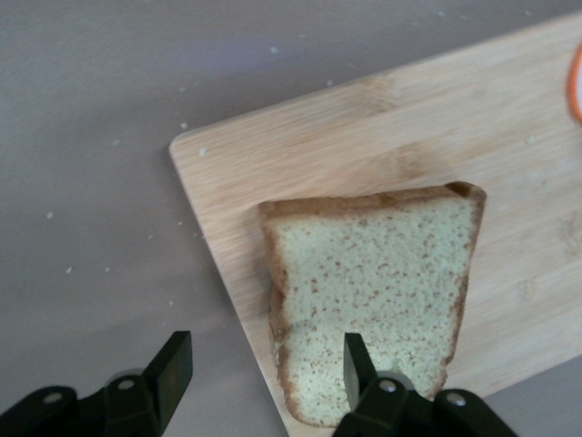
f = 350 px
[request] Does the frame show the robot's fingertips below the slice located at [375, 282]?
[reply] yes
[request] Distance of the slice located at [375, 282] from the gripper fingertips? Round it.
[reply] roughly 6 centimetres
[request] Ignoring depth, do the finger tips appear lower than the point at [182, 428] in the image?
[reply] no
